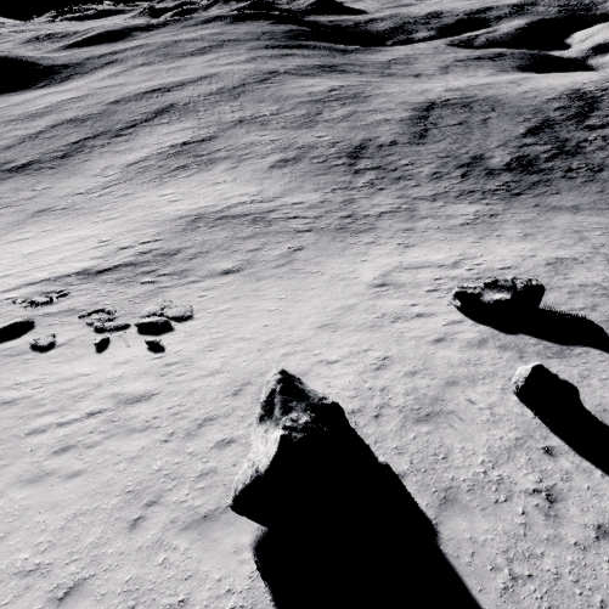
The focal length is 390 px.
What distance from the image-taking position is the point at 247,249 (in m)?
23.3

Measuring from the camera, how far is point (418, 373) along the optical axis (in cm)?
1193

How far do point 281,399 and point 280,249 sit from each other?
1641 centimetres

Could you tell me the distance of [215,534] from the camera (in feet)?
25.0

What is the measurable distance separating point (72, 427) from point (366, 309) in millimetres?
10793

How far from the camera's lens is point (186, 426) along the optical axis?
406 inches

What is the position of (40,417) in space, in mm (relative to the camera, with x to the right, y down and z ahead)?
(-7189, 3105, 11169)

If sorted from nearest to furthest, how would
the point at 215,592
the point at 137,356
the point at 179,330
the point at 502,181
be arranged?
the point at 215,592 < the point at 137,356 < the point at 179,330 < the point at 502,181

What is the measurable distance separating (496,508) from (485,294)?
9.56 meters

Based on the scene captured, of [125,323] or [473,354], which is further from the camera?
[125,323]

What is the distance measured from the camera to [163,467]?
916cm

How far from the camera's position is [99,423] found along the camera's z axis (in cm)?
1068

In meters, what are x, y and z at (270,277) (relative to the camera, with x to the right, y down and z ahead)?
(-1.67, -1.36, 19.95)

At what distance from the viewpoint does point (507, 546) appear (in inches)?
273

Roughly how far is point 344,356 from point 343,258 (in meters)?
9.71

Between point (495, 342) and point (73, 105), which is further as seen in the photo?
point (73, 105)

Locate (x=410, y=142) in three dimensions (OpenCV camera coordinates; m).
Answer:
(11.43, -17.31, 41.15)

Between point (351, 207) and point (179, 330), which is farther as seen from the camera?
point (351, 207)

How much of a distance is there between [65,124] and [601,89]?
8180 cm

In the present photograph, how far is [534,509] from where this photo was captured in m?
7.49

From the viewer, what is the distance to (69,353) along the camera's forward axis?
571 inches

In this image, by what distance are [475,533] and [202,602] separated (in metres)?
5.05

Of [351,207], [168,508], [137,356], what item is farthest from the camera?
[351,207]
